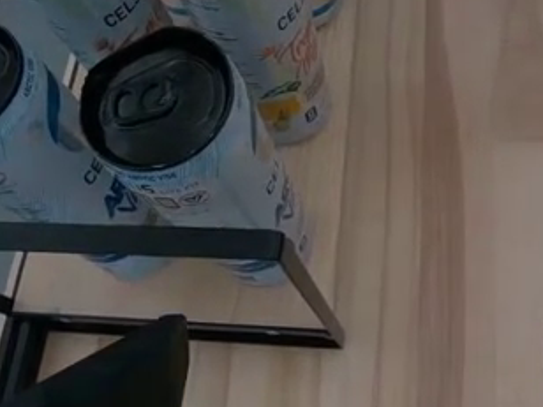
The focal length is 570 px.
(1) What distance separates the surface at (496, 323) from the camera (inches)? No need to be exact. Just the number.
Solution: 13
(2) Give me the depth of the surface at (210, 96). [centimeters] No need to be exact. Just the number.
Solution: 19
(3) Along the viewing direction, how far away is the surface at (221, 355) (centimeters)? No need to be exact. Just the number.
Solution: 36
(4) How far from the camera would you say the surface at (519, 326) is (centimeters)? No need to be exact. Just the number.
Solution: 32
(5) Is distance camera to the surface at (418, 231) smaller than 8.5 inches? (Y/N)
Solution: N
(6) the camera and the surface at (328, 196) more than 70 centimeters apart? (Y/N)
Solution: N
